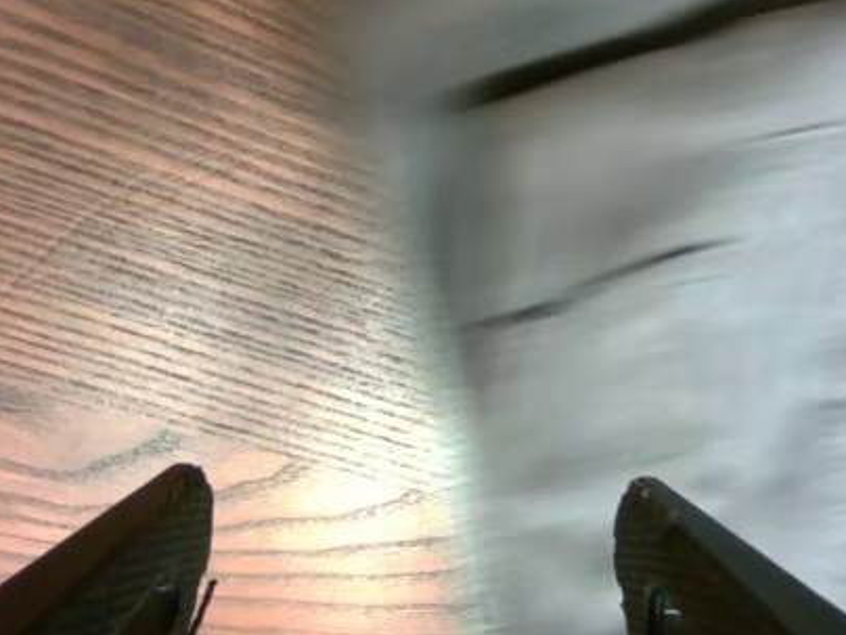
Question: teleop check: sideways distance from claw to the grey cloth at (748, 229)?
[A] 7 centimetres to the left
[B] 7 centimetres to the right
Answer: B

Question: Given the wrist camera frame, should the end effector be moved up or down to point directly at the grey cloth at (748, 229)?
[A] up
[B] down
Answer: A

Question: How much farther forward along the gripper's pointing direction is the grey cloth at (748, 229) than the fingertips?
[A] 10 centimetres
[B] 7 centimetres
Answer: B

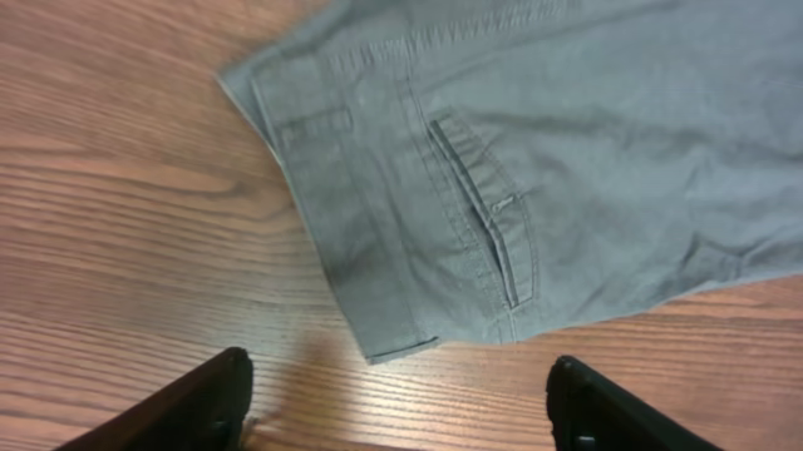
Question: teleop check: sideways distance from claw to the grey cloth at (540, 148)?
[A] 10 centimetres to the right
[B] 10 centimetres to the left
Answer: A

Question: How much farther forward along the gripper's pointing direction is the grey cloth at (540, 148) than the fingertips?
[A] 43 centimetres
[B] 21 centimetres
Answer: B

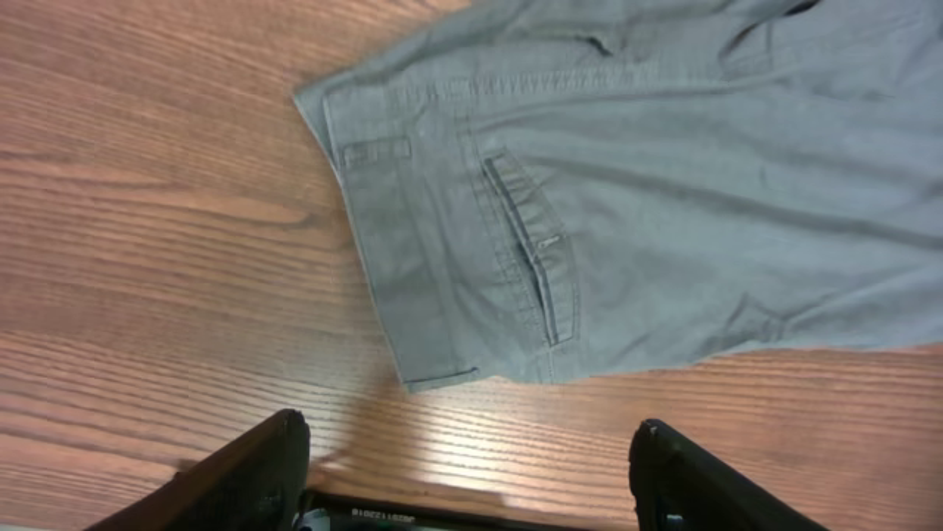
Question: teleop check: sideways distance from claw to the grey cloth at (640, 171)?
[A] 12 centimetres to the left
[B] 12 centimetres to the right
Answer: B

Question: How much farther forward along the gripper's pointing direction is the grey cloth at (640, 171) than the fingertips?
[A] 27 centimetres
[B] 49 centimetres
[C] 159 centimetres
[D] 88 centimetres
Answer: A

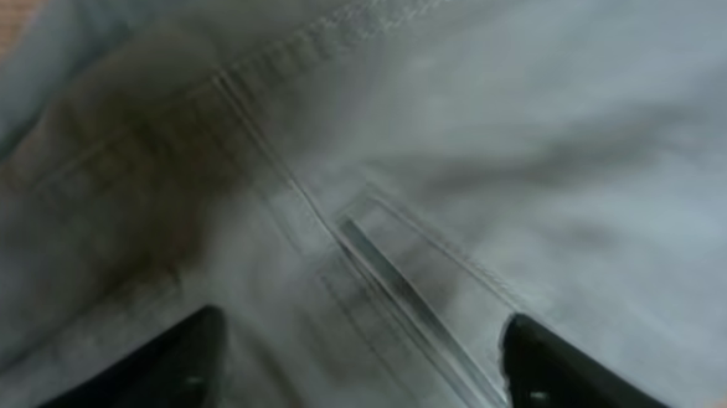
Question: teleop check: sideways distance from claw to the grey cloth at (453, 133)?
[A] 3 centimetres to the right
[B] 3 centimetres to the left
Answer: A

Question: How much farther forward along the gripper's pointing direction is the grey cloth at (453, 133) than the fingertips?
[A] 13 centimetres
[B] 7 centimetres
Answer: B

